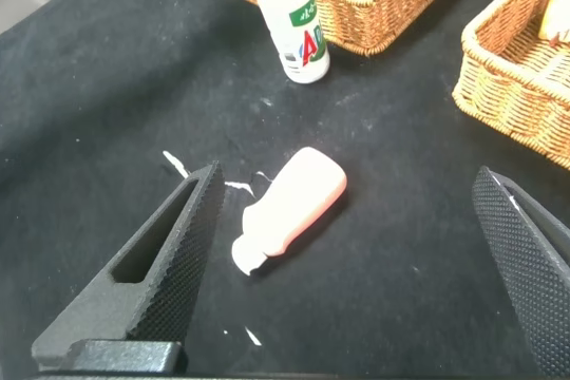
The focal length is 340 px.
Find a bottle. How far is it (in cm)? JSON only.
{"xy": [307, 186], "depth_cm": 28.8}
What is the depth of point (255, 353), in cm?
26.3
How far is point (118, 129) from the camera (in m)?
0.409
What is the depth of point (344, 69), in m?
0.373
